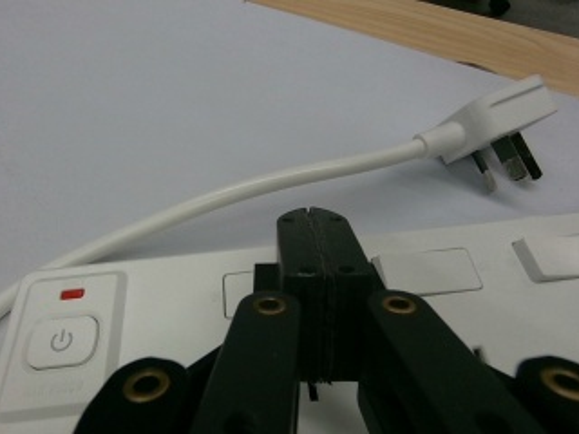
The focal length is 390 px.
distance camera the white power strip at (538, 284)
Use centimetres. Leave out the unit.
11.2
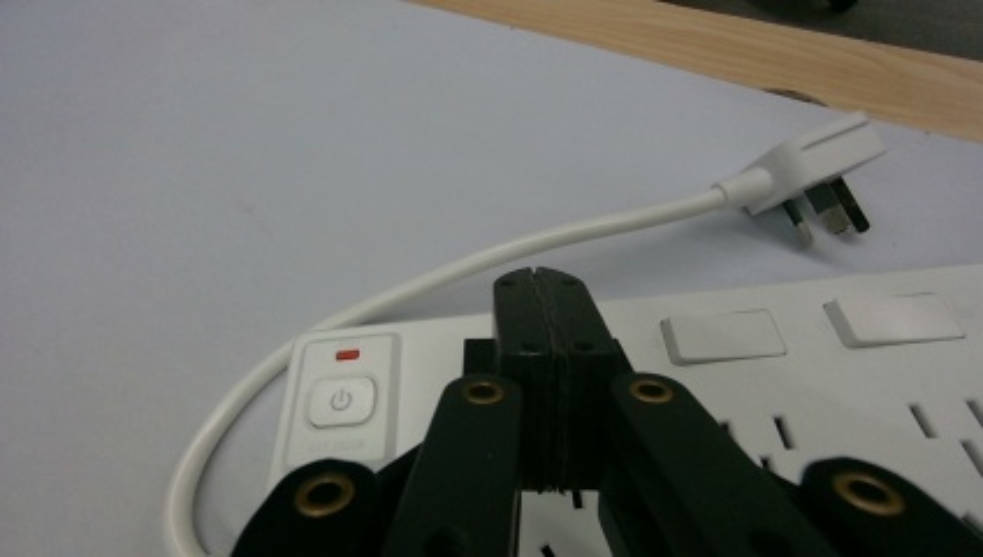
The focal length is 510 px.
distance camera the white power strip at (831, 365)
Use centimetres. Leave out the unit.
12.6
